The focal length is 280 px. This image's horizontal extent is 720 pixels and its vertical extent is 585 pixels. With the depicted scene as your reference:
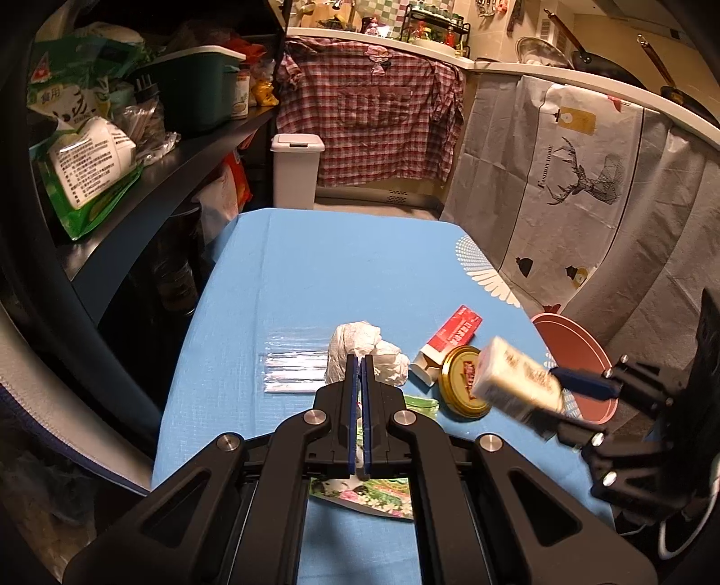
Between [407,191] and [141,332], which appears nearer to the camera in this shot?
[141,332]

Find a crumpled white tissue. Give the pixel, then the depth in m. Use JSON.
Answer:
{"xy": [366, 348], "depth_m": 0.130}

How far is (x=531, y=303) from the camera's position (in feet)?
2.284

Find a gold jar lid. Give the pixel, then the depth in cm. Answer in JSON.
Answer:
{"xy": [459, 382], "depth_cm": 25.0}

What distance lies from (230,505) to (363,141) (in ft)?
4.094

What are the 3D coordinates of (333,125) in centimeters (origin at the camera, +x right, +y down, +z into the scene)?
(-11.5, -70.2, 100.6)

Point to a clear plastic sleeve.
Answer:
(294, 371)

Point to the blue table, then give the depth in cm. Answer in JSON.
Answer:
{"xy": [351, 265], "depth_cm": 40.5}

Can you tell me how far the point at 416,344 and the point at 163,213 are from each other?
0.309 m

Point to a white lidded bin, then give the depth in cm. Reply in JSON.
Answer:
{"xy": [294, 168], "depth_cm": 91.7}

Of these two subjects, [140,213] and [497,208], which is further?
[497,208]

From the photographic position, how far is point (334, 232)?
467 millimetres

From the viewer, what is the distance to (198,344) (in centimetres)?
25.5

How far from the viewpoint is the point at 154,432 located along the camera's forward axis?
0.174m

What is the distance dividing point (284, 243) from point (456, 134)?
106.4 cm

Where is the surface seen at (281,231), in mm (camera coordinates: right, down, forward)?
(-134, -102, 444)

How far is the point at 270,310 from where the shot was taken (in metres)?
0.311

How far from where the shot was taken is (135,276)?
0.339 metres

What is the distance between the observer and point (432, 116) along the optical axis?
1.009 m

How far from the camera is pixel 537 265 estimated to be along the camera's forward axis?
0.657 meters

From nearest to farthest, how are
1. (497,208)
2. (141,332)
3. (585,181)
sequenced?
(141,332) < (585,181) < (497,208)

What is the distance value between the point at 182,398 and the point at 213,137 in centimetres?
38.7
